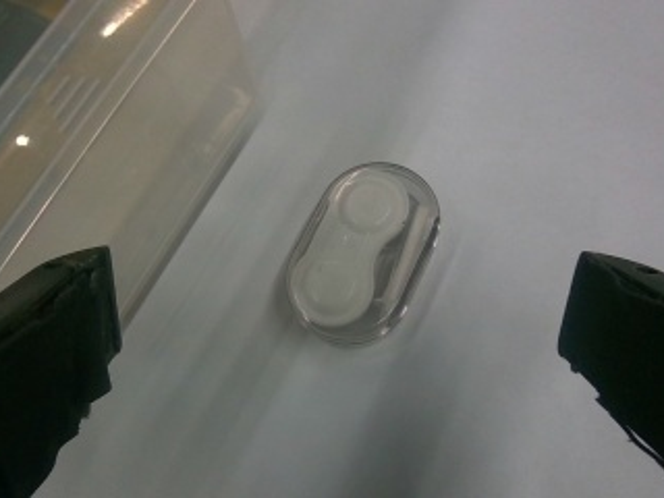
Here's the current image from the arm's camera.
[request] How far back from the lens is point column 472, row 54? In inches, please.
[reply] 7.5 in
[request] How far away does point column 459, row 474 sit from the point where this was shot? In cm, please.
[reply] 14.4 cm
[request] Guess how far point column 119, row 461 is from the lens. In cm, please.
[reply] 15.5 cm
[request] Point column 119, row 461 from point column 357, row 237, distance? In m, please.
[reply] 0.116 m
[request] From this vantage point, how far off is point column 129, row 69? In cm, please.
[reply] 9.7 cm
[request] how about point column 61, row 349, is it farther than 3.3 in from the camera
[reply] no
